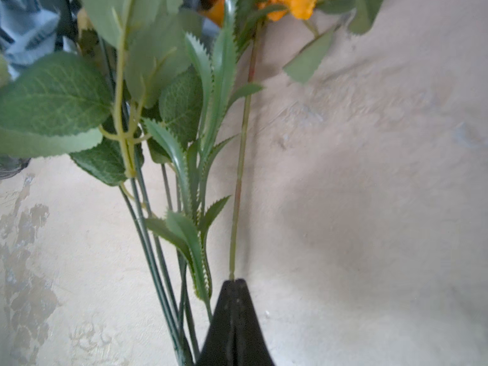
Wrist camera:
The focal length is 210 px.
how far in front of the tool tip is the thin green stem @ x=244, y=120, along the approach around 0.085 m
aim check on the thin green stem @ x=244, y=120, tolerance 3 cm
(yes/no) no
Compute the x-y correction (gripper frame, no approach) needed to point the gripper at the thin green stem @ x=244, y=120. right 0.006 m, then up 0.052 m
